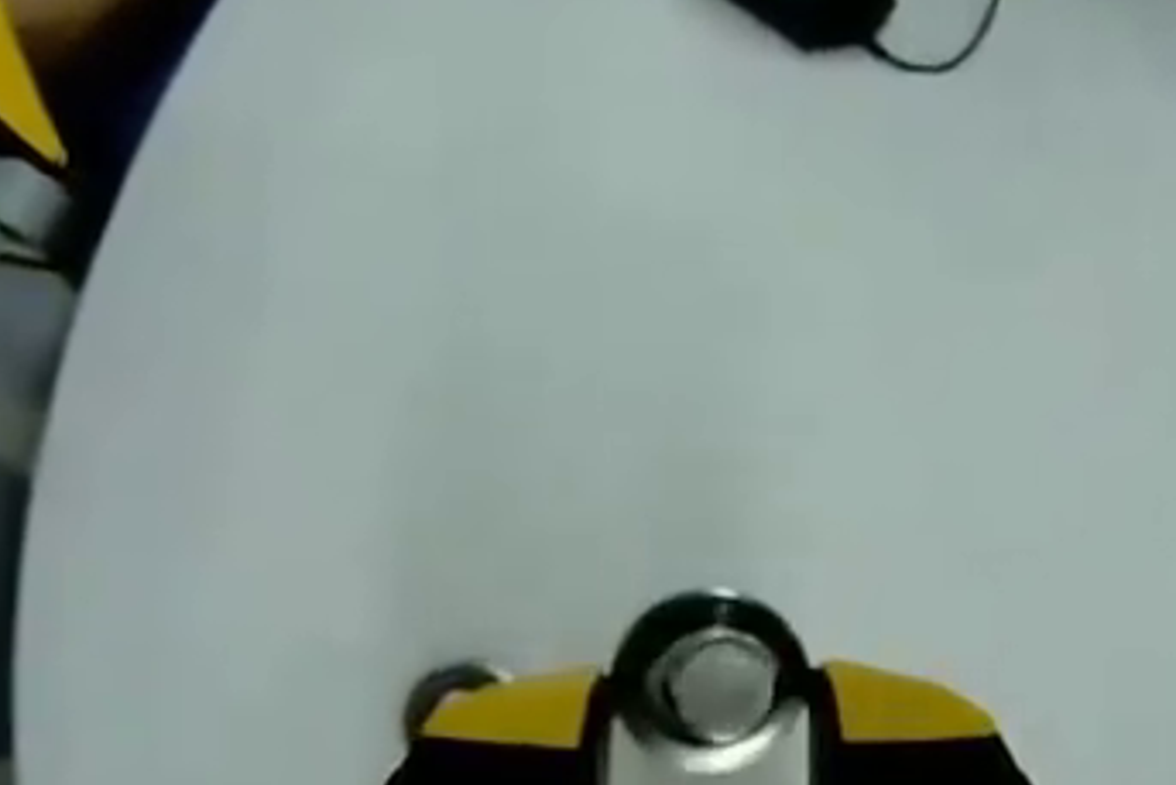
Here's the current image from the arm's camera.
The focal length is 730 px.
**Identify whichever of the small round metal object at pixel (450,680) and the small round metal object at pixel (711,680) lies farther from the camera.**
the small round metal object at pixel (450,680)

